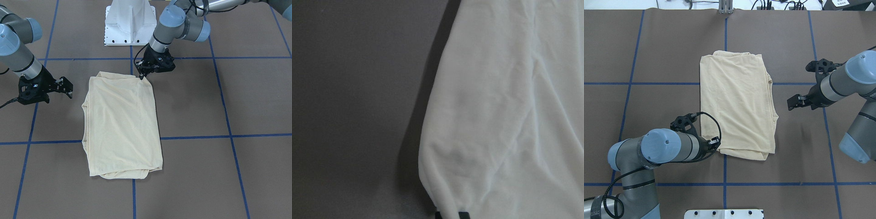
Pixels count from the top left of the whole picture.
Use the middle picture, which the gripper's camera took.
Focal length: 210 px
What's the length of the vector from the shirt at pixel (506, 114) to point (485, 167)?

4.5 cm.

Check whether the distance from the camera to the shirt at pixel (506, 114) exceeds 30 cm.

No.

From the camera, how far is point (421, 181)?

15.2 cm.

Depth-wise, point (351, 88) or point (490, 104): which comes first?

Point (351, 88).

